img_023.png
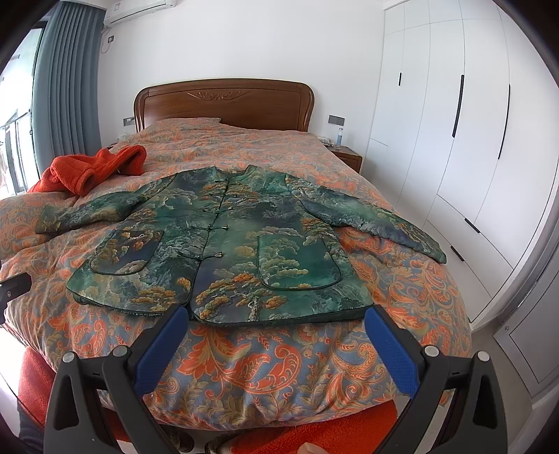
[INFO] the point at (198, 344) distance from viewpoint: 0.26 metres
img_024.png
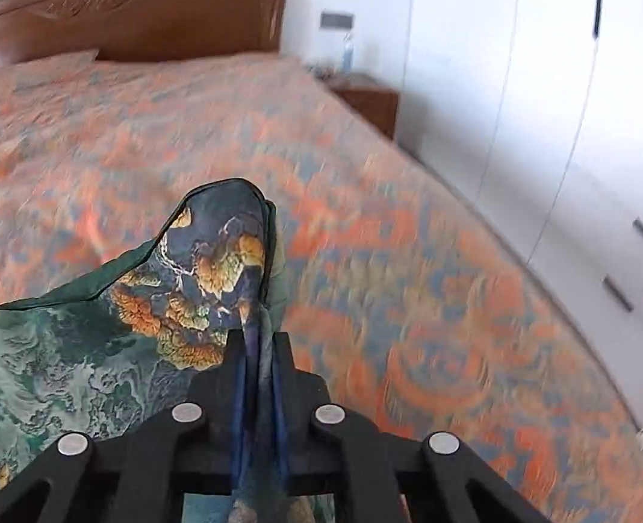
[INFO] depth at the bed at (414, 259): 0.43 metres
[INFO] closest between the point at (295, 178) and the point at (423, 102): the point at (295, 178)
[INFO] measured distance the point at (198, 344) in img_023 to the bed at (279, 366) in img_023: 0.12 metres
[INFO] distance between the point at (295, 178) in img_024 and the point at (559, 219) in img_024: 1.28 metres
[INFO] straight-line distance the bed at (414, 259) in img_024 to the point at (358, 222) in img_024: 0.09 metres
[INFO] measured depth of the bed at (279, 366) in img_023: 0.25 metres
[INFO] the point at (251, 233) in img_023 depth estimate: 0.44 metres
